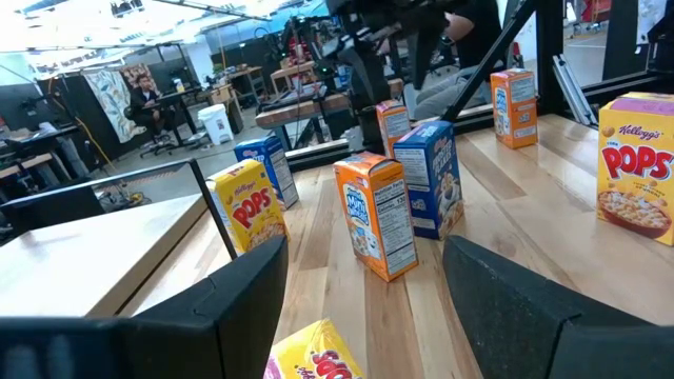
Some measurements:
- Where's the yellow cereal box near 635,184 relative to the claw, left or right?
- right
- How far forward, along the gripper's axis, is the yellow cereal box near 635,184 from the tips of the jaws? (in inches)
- 8.0 in
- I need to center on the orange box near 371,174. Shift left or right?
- right
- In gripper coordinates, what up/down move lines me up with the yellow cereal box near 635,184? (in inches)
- 1.8 in down
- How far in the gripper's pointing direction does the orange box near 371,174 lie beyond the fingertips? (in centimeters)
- 20.6 cm
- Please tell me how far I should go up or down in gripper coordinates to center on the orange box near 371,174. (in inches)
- 1.4 in down
